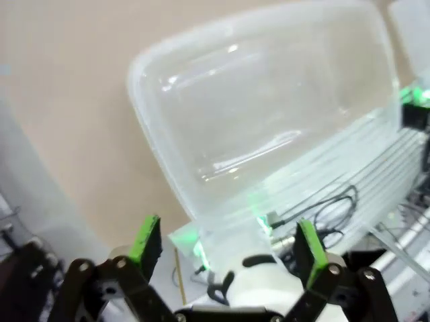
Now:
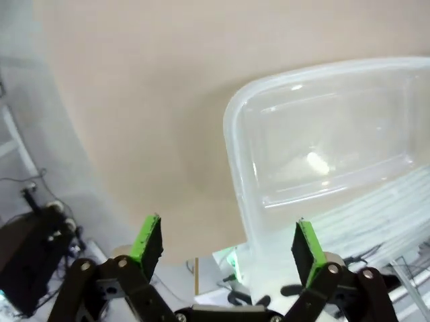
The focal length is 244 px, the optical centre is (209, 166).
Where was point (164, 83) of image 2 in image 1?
[89, 84]
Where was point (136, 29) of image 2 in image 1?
[63, 45]
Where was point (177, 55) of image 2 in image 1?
[96, 60]
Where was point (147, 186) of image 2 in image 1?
[89, 175]
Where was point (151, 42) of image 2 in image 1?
[75, 54]
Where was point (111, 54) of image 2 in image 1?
[46, 68]
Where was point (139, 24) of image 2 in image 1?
[65, 41]
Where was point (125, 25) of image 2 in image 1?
[55, 44]
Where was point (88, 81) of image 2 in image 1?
[31, 93]
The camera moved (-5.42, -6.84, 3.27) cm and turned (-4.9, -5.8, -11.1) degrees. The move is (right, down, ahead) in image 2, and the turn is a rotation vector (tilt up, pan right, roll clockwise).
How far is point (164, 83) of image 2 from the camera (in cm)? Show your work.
In image 1: (89, 84)
Lens distortion: too large to triangulate
Depth by eye ≈ 25.3 cm
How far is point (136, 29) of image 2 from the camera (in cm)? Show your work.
In image 1: (63, 45)
Lens distortion: too large to triangulate
Depth by eye ≈ 22.4 cm
